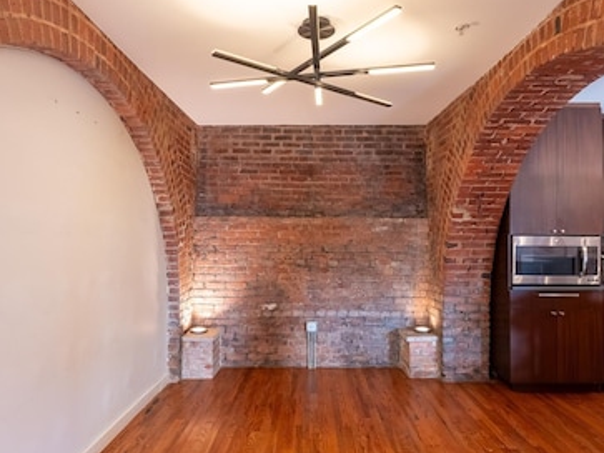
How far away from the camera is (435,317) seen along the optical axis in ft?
14.2

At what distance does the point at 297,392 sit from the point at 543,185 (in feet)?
9.43

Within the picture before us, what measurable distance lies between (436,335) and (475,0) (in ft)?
9.96

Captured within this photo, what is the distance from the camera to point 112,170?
9.91 ft

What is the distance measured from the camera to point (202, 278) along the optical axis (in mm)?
4595

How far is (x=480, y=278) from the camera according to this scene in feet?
13.4

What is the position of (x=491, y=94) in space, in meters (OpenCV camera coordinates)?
(1.37, -0.95, 3.05)

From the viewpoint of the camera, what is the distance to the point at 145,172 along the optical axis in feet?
11.9

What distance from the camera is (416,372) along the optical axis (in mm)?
4140

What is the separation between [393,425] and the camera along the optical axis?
3095 mm

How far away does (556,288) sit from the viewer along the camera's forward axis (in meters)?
3.75

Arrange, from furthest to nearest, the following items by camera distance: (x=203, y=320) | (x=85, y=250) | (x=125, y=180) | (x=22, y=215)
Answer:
(x=203, y=320), (x=125, y=180), (x=85, y=250), (x=22, y=215)

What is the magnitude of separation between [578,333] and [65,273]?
4038mm

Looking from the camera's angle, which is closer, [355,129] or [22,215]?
[22,215]

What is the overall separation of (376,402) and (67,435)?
226 centimetres

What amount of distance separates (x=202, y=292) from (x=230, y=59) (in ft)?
9.81

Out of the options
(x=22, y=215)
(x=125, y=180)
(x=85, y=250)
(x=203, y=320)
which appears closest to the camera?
(x=22, y=215)

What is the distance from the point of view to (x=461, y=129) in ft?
11.9

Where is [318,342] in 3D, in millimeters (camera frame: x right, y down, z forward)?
(185, 1229, 4541)

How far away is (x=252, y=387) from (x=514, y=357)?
2.38 meters

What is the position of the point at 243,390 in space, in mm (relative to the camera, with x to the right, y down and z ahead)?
(-515, 1471, 3854)

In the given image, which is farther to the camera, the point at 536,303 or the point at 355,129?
the point at 355,129

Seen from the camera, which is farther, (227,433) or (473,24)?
(227,433)
